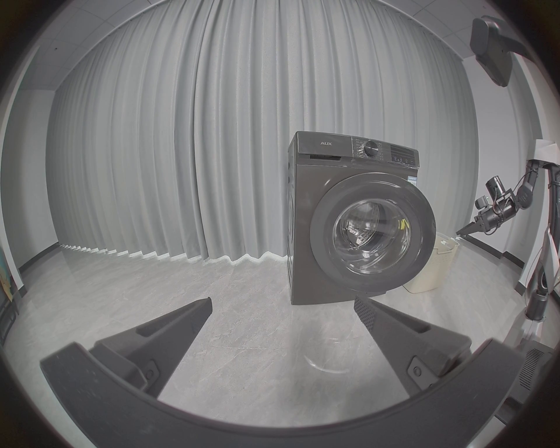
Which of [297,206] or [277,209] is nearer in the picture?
[297,206]

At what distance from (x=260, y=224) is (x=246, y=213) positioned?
0.478ft

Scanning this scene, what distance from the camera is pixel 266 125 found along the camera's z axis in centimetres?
92.4

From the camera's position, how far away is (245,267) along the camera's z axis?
1.131 m

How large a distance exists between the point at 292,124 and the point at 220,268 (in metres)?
1.180

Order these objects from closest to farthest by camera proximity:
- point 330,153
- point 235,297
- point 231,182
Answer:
point 330,153, point 235,297, point 231,182

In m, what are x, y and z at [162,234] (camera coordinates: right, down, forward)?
(-1.030, 0.099, 1.149)

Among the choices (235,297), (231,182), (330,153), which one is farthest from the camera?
(231,182)

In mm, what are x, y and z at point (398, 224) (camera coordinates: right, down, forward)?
(582, 4, 618)

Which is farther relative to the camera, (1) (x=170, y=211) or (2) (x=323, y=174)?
(1) (x=170, y=211)

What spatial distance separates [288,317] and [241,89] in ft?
4.735

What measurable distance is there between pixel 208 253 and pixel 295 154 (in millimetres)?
1044

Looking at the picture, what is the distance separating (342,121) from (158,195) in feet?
4.916

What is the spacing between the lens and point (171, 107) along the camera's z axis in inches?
31.10

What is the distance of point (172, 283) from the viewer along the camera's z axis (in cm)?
89.7

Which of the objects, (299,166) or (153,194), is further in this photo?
(153,194)

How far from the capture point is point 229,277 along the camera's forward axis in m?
1.013

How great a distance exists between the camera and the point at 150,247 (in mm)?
1188

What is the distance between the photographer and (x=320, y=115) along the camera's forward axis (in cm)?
90.9

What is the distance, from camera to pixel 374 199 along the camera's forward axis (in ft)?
1.880

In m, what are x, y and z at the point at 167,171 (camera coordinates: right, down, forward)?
(-0.851, -0.398, 0.967)

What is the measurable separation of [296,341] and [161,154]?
1.472m

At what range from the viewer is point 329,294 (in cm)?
73.7
